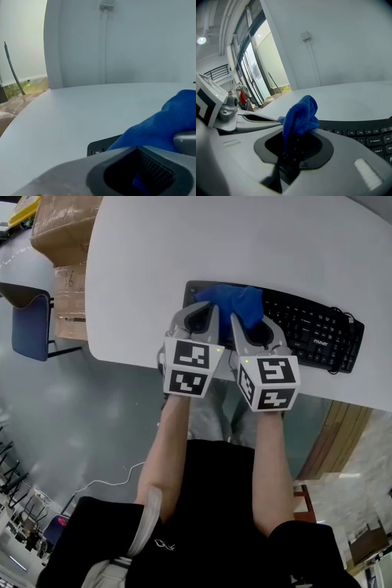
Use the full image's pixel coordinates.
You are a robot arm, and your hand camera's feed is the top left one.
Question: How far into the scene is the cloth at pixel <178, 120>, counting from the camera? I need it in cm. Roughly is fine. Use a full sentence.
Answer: The cloth at pixel <178, 120> appears at a camera distance of 8 centimeters.

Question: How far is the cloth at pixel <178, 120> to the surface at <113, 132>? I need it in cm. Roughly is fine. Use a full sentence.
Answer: The distance separating the cloth at pixel <178, 120> and the surface at <113, 132> is roughly 13 centimeters.

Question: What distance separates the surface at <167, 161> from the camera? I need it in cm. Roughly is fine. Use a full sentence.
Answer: The estimated depth of the surface at <167, 161> from the camera is 5 centimeters.

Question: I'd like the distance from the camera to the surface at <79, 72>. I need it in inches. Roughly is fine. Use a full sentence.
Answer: Looking through the camera, the surface at <79, 72> is about 23 inches away.

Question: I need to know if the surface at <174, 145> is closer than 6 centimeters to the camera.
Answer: Nope

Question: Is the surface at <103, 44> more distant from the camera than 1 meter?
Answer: Nope

